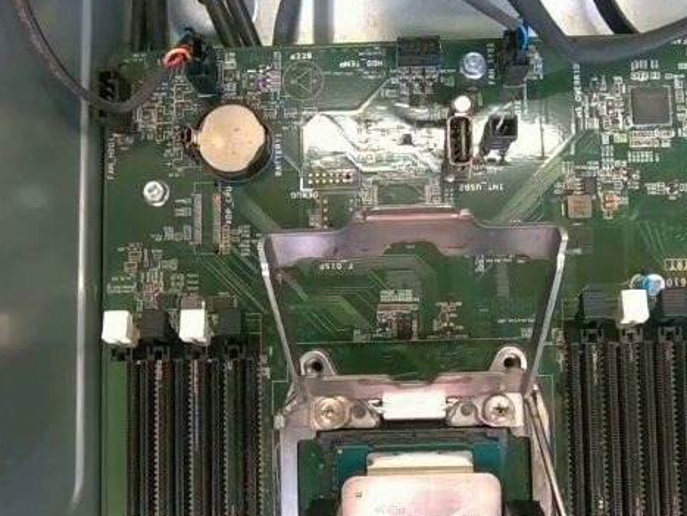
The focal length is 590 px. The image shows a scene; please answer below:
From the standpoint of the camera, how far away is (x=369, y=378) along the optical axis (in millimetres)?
161

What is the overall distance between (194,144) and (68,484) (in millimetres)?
99

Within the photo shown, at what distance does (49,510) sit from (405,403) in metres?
0.10

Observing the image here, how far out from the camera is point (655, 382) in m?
0.15

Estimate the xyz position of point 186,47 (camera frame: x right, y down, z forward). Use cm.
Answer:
(-4.2, -5.6, 16.3)

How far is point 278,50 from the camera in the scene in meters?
0.18

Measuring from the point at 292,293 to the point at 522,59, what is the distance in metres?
0.09

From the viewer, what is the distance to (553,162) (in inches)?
6.61

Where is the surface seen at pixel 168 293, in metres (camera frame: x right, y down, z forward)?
(-0.051, 0.011, 0.174)

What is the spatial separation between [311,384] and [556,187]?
0.09 metres

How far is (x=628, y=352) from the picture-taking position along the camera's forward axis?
0.15m

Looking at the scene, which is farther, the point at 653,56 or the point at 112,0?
the point at 112,0

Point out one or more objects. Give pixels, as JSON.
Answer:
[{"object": "cpu cover", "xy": [414, 231]}]

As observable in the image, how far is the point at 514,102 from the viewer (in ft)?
0.56

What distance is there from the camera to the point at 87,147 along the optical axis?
176 millimetres

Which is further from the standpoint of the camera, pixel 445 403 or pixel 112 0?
pixel 112 0

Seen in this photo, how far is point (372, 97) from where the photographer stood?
176 mm
